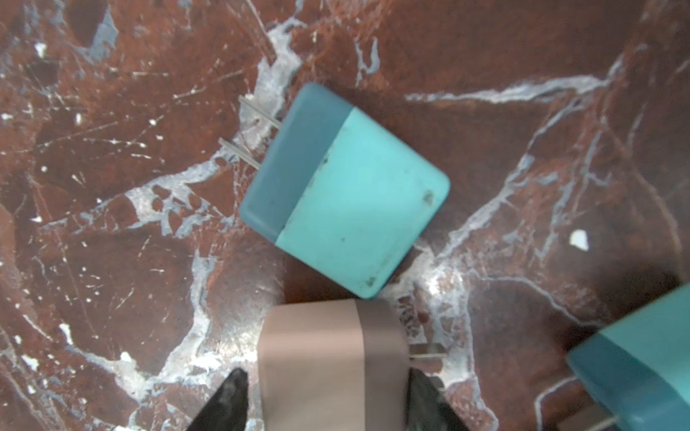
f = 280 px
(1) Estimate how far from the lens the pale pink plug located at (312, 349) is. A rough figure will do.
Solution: The pale pink plug located at (312, 349) has a depth from the camera of 84 mm.
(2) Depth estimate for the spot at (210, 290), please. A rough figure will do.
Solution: The camera sees the spot at (210, 290) at a depth of 111 mm.
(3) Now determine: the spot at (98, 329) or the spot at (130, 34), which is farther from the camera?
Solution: Out of the spot at (98, 329) and the spot at (130, 34), the one further from the camera is the spot at (98, 329).
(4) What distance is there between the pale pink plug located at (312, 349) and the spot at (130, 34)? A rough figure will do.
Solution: The distance separating the pale pink plug located at (312, 349) and the spot at (130, 34) is roughly 116 mm.
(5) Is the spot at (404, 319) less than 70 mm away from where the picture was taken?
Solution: No
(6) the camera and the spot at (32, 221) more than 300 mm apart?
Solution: No
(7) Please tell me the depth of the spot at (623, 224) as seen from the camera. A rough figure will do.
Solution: The distance between the lens and the spot at (623, 224) is 101 mm.
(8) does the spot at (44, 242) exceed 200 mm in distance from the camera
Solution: No
